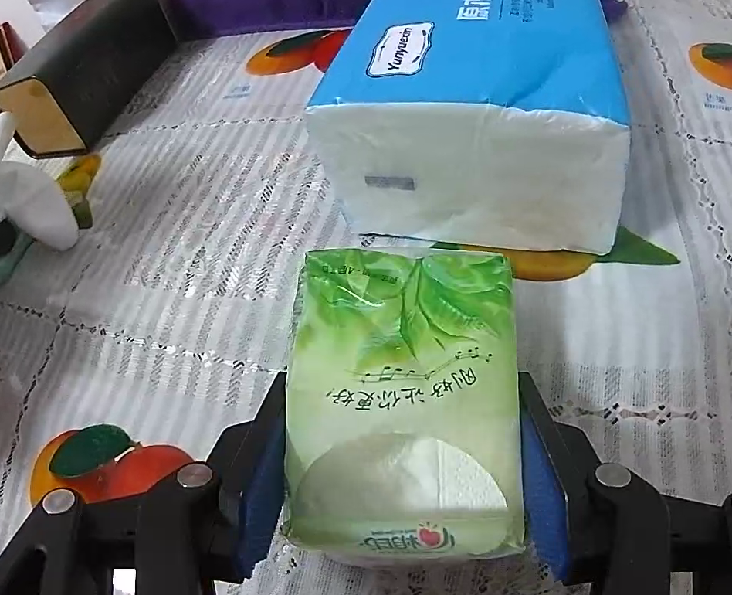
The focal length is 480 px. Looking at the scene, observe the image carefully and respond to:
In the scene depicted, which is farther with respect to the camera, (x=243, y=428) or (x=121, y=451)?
(x=121, y=451)

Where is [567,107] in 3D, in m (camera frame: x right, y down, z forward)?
(0.048, -0.045, 0.100)

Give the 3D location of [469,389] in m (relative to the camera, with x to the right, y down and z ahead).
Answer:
(0.022, 0.020, 0.101)

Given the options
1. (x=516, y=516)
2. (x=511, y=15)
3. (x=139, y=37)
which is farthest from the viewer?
(x=139, y=37)

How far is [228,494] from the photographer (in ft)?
0.254

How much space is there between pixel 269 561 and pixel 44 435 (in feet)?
0.338

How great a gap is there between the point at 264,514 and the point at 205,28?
0.313 m

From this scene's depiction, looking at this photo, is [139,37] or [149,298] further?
[139,37]

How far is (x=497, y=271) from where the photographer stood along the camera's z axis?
117 millimetres

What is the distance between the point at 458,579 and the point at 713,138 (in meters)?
0.190

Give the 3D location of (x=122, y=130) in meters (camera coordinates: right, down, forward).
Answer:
(-0.148, -0.097, 0.246)

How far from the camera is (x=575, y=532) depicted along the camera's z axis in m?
0.067

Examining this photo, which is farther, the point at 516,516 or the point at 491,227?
the point at 491,227

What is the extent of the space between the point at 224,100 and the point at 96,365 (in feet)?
0.506

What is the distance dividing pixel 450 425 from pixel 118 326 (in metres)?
0.131

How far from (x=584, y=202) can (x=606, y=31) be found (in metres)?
0.056

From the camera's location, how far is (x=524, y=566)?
0.097 meters

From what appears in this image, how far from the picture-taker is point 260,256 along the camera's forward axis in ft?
0.546

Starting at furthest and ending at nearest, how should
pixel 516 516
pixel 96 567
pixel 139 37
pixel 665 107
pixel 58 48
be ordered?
1. pixel 139 37
2. pixel 58 48
3. pixel 665 107
4. pixel 516 516
5. pixel 96 567

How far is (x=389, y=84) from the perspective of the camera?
114 mm

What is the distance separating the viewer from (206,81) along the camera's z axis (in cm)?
25.2

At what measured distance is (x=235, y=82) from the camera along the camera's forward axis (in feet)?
0.795

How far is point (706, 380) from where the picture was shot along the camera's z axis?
0.108 m
